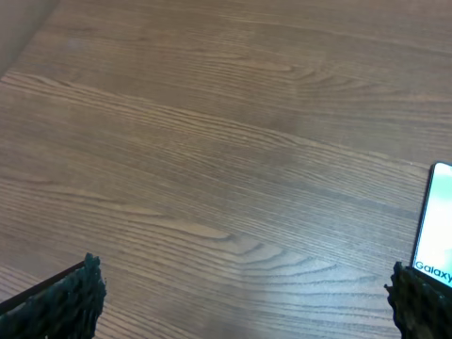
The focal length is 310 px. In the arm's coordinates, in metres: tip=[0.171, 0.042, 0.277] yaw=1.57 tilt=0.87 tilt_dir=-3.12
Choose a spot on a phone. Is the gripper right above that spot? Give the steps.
Phone: at (450, 252)
Where the gripper would land: (254, 298)
Offset right in the picture ≈ 0.232 m
Offset up in the picture ≈ 0.049 m
Picture right, in the arm's axes = (cos(yaw), sin(yaw)) = (cos(1.57), sin(1.57)) = (0.001, 1.000)
Picture up, in the arm's axes = (-sin(yaw), cos(yaw)) = (-1.000, 0.001)
Move = offset right · picture right + offset up · picture up = 0.232 · (0.001, 1.000) + 0.049 · (-1.000, 0.001) = (-0.049, 0.232) m
Goal = tip + move = (0.171, 0.042) + (-0.049, 0.232) = (0.122, 0.274) m
Distance to move = √((-0.049)² + 0.232²) = 0.237 m
Lined up (within 0.02 m)? 0.237 ≥ 0.02, so no
